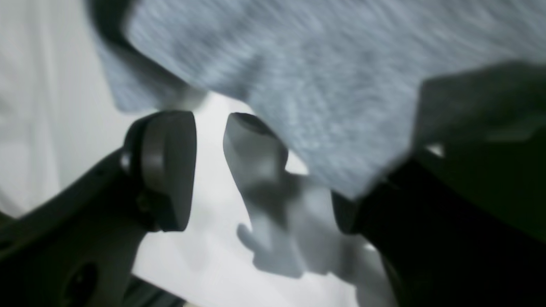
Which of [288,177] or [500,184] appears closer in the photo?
[500,184]

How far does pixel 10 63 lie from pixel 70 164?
0.343ft

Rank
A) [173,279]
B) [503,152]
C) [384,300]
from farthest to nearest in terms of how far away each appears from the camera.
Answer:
[173,279] > [384,300] > [503,152]

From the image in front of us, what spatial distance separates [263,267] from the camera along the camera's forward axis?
180 mm

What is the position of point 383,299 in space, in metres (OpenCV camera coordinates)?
(0.057, 0.075, 0.152)

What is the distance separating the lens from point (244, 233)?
0.178 metres

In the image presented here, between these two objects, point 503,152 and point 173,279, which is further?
point 173,279

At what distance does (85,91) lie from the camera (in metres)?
0.200

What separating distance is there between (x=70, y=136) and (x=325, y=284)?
0.727 feet

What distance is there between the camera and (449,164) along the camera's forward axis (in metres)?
0.107

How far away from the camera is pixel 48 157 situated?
244mm

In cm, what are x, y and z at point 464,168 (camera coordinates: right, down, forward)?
(6.9, 0.5, 10.6)

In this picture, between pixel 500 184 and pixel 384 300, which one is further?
pixel 384 300

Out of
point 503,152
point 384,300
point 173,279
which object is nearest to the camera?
point 503,152

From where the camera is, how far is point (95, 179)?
72 millimetres

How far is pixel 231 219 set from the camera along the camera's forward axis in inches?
7.05

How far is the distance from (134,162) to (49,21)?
0.200m

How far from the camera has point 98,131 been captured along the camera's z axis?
8.12 inches

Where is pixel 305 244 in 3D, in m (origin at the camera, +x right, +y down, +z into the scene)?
(0.018, 0.051, 0.163)

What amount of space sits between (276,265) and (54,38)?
0.740 feet

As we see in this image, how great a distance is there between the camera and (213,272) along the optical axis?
19.8 centimetres

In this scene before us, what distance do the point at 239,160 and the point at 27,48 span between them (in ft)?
0.679

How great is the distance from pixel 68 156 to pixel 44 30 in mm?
100
